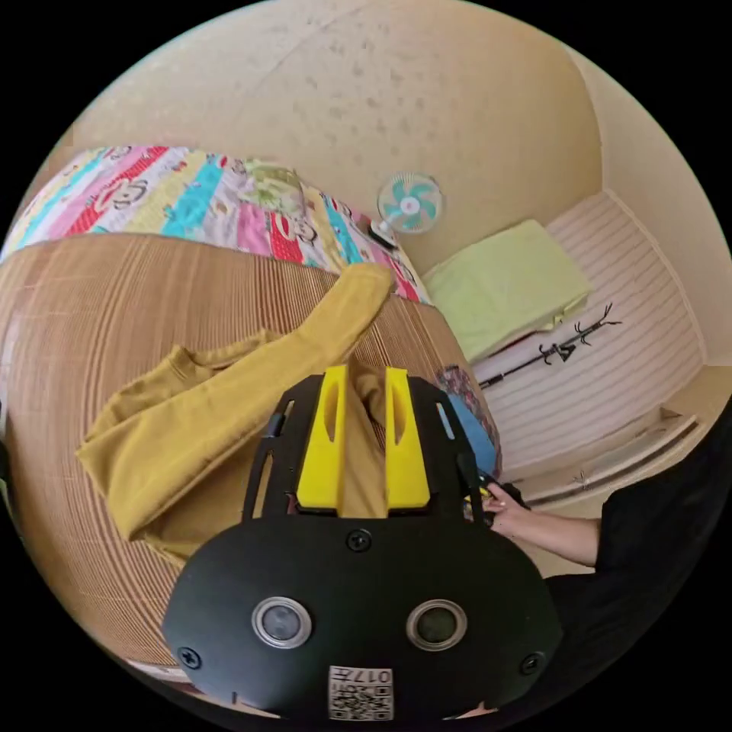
quick q: the spot at pixel (483, 357) under 100cm from the cam? Reply YES or NO.
NO.
Is the spot at pixel (232, 282) at less than 32cm from the camera? Reply YES or NO.
NO.
Range to the spot at pixel (482, 246)? A rough figure will do. Reply in plain English.
Looks like 195cm.
Estimate the extra distance from the camera to the spot at pixel (553, 447) compared with the spot at pixel (219, 245). A rough figure will do. Reply in plain English.
Just about 152cm.
Find the distance between the spot at pixel (472, 299) and the camera. A rough figure will do. Reply in plain English.
The spot at pixel (472, 299) sits about 209cm away.
